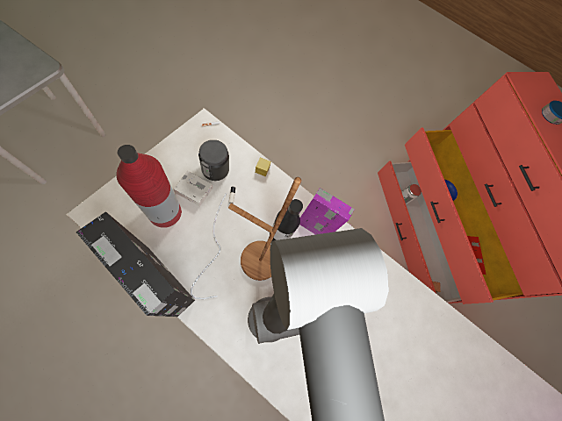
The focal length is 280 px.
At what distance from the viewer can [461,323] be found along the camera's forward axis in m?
0.810

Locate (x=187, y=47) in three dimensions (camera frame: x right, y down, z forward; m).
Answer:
(-0.630, -1.097, 1.909)

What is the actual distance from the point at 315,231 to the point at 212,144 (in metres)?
0.377

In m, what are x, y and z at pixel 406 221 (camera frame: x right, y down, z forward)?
(0.686, 0.060, 1.554)

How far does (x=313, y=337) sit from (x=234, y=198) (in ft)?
2.052

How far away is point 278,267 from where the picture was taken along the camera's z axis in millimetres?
253

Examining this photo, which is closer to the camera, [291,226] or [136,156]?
[136,156]

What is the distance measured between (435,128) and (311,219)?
171.0 centimetres

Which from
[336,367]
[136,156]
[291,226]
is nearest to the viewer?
[336,367]

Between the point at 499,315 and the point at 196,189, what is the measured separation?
1.770 meters

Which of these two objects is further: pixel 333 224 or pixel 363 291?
pixel 333 224

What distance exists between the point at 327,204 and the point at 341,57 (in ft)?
6.106

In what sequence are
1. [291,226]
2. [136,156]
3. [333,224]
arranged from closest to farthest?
1. [136,156]
2. [291,226]
3. [333,224]

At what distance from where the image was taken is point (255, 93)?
6.110 ft

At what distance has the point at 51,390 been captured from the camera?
3.789ft

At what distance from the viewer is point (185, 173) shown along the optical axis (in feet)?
2.662

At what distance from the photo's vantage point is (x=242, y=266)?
75.6 centimetres

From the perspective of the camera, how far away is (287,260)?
9.20 inches

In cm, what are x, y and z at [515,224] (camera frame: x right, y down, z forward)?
(92.4, 5.4, 111.6)

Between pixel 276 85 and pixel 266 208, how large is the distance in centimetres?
136.2

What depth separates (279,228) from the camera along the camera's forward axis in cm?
68.5

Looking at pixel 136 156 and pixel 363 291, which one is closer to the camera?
pixel 363 291

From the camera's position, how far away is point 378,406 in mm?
233
